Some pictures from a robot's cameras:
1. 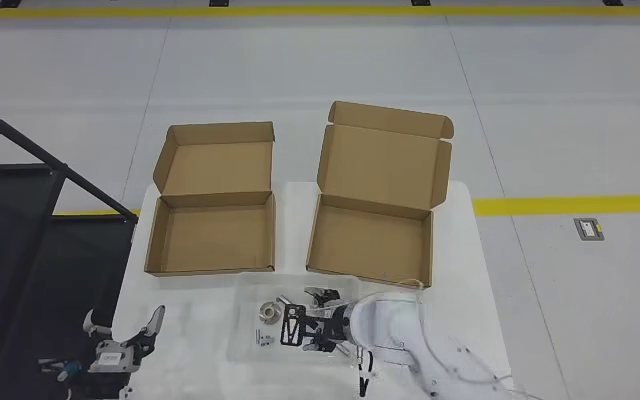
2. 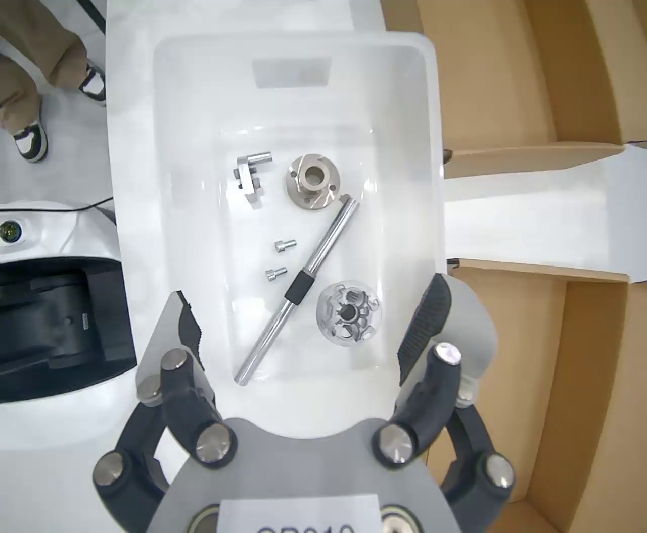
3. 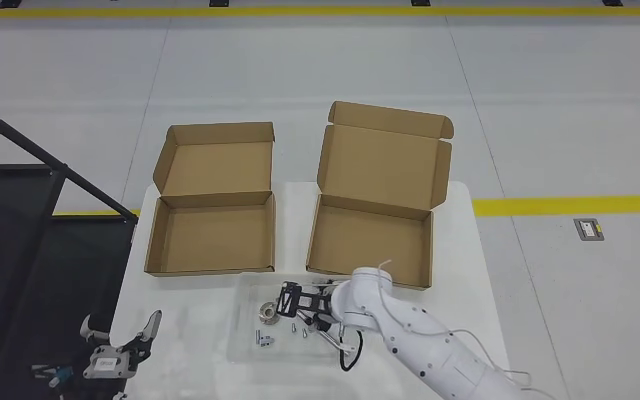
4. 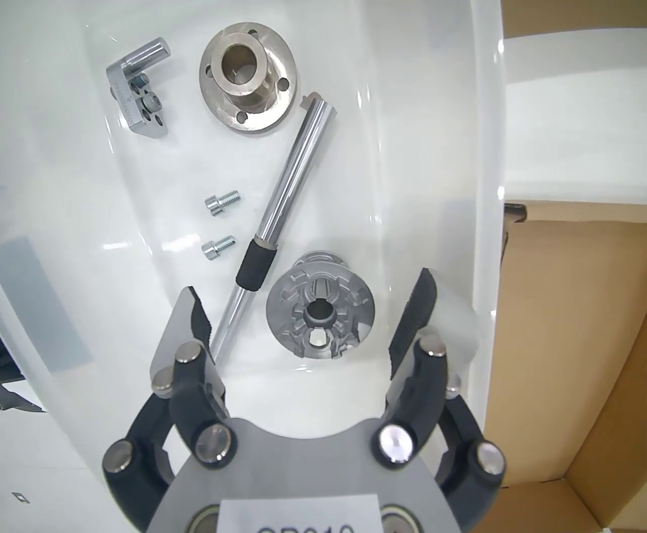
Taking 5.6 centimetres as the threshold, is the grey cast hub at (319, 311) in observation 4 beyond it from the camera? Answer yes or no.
Yes.
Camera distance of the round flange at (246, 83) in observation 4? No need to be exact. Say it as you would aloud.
Thirteen centimetres.
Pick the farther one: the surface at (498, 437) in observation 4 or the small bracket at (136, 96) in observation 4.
The surface at (498, 437) in observation 4.
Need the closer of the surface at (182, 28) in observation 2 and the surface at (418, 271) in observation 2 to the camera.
The surface at (418, 271) in observation 2.
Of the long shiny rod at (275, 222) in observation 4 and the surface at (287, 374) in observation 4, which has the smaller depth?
The long shiny rod at (275, 222) in observation 4.
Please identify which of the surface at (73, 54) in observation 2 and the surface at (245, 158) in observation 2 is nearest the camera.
The surface at (245, 158) in observation 2.
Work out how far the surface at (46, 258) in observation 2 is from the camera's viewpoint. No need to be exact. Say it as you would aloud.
Forty-seven centimetres.
